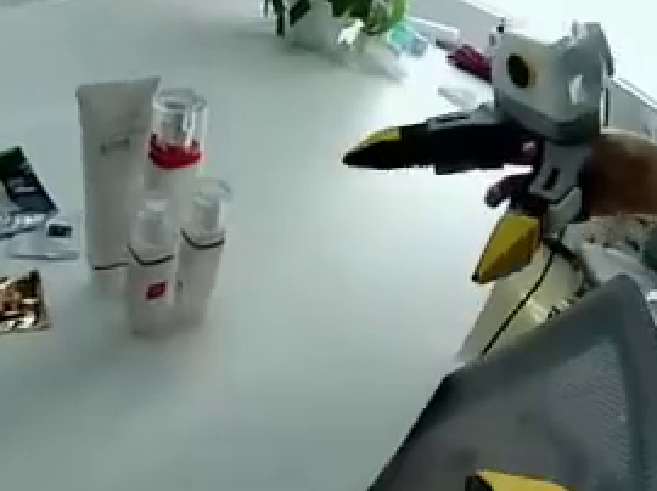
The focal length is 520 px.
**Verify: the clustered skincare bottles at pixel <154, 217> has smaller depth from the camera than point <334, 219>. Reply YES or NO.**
YES.

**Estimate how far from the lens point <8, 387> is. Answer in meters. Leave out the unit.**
0.298

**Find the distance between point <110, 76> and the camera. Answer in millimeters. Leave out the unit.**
742

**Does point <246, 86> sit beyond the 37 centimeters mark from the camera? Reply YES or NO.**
YES.

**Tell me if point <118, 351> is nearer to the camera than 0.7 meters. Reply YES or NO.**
YES.

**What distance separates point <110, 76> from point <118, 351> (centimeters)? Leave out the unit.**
55.5

